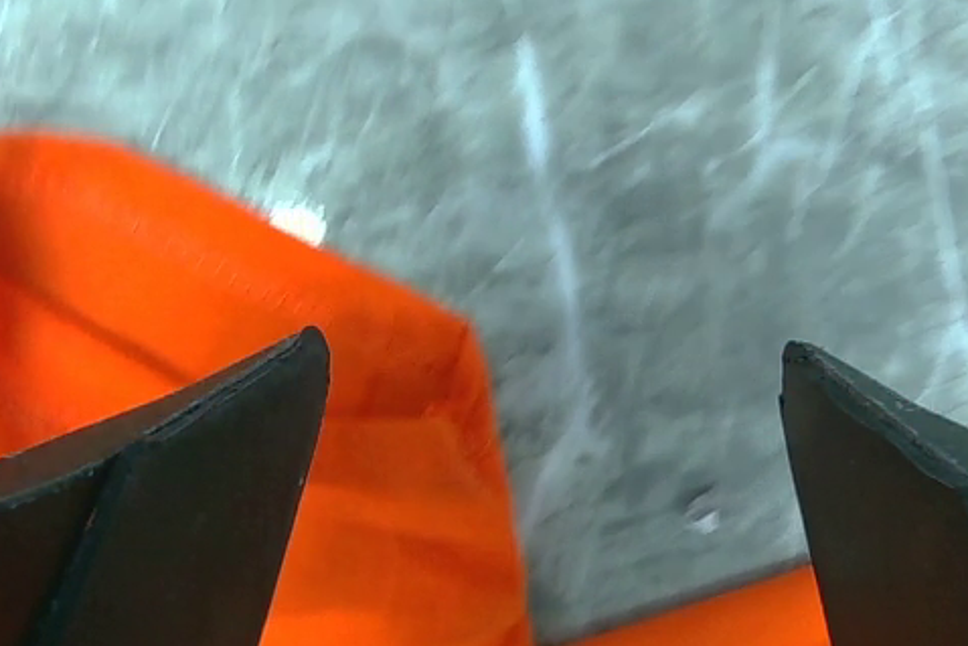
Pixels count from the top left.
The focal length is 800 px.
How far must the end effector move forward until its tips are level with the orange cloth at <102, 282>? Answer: About 22 mm.
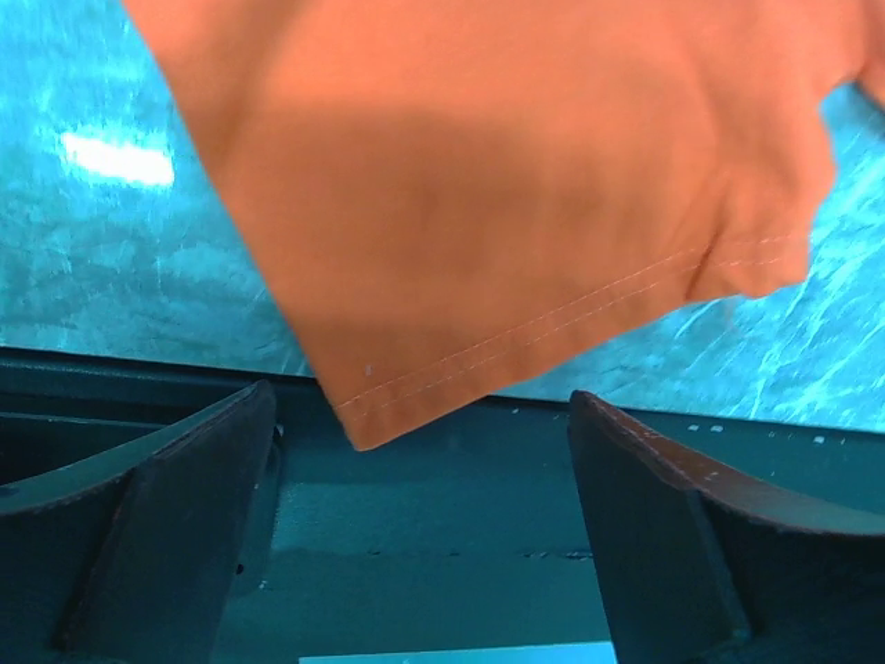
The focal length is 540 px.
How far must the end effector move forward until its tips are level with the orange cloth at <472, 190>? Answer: About 43 mm.
